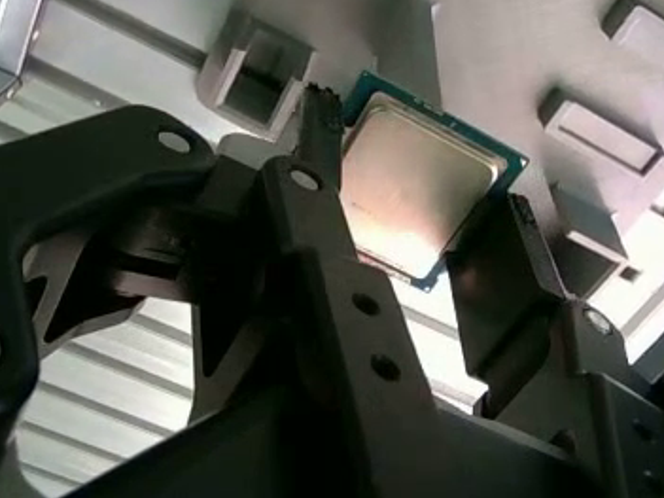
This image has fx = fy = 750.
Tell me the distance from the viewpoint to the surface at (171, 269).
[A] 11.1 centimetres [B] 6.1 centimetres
[A]
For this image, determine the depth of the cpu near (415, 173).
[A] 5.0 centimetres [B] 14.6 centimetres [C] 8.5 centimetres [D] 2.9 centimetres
[B]
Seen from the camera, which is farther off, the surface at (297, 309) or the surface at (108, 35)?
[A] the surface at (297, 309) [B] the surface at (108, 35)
[B]
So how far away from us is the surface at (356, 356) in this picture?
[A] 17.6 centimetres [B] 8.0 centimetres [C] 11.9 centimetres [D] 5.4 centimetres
[B]
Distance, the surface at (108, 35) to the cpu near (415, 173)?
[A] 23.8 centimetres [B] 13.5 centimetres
[A]
